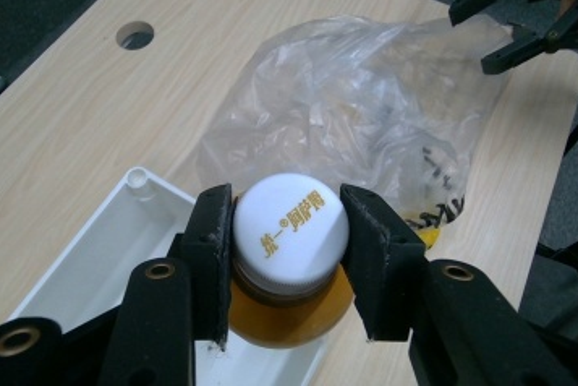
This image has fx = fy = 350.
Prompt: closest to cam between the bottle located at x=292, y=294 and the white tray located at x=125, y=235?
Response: Going with the bottle.

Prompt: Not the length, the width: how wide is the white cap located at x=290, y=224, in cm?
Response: I'd say 2.9 cm.

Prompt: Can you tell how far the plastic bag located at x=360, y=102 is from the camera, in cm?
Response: It's 39.5 cm away.

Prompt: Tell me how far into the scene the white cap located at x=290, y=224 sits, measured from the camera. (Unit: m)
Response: 0.091 m.

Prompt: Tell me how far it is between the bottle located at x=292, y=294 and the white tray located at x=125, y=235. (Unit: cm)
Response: It's about 26.8 cm.

